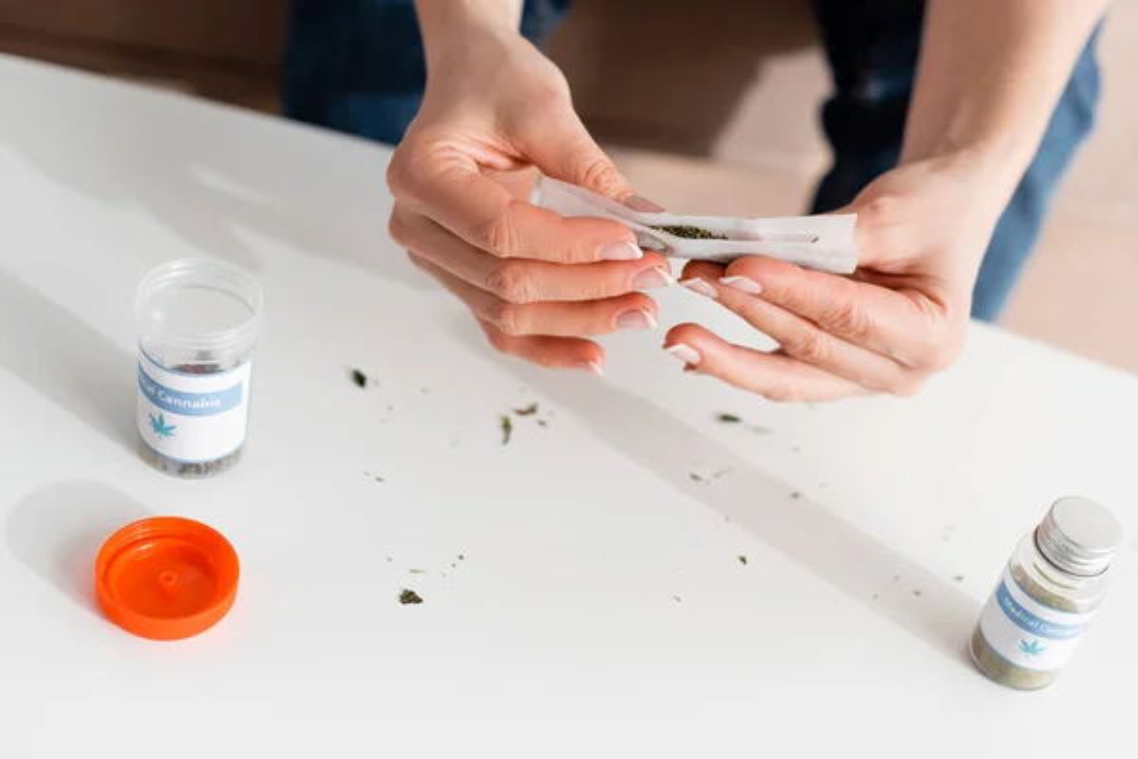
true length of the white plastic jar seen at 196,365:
7.0 centimeters
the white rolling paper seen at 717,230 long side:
10.7 centimeters
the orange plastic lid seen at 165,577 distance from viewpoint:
58.6 centimeters
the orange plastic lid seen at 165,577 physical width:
4.5 centimeters
